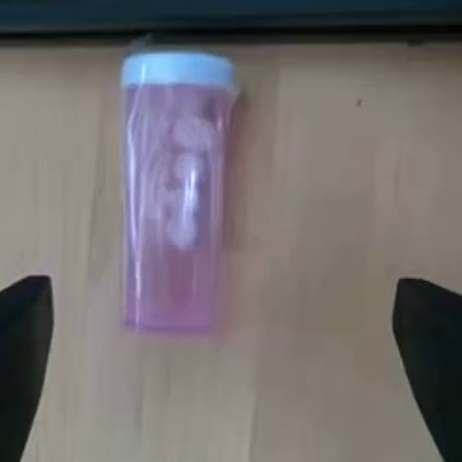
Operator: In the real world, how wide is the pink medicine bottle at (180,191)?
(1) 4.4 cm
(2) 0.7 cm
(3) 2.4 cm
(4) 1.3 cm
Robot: (3) 2.4 cm
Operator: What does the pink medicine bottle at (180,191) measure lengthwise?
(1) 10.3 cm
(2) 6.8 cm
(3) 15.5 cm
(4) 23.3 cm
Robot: (2) 6.8 cm
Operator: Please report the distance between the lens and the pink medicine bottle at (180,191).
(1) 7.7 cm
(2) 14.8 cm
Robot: (2) 14.8 cm
